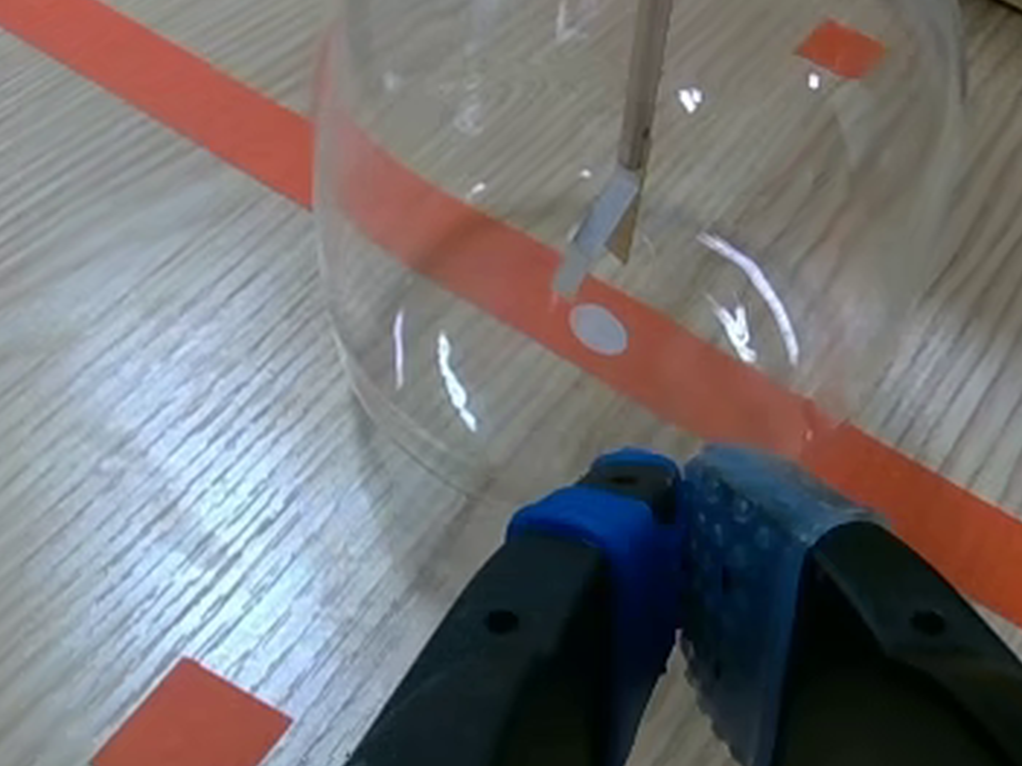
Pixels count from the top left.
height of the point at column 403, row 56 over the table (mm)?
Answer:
Approx. 71 millimeters.
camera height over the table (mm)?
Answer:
Approx. 163 millimeters.
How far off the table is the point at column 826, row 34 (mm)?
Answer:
Approx. 79 millimeters.
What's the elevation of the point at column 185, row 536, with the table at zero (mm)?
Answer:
Approx. 0 millimeters.
